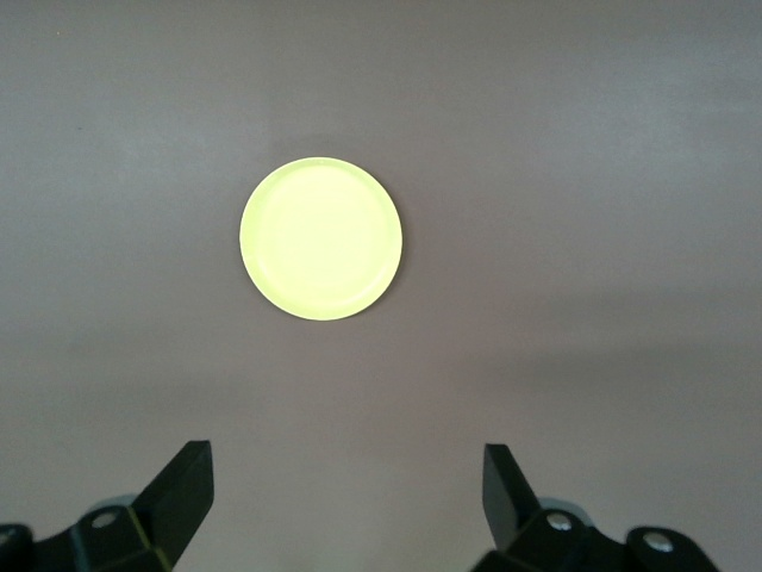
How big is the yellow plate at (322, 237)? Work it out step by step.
Real size ≈ 18.5 cm
Edge pixels: (321, 157), (321, 319)
Apparent size = 319 − 157 = 162 px
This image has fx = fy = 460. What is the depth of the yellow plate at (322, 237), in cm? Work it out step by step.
Distance from the camera = focal length × real size ÷ apparent size = 460 × 18.5 ÷ 162 = 52.5 cm
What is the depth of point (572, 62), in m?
0.496
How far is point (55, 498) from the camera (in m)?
0.608
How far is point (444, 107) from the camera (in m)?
0.508
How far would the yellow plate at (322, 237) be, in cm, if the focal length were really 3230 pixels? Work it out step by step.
Distance from the camera = focal length × real size ÷ apparent size = 3230 × 18.5 ÷ 162 = 368.9 cm
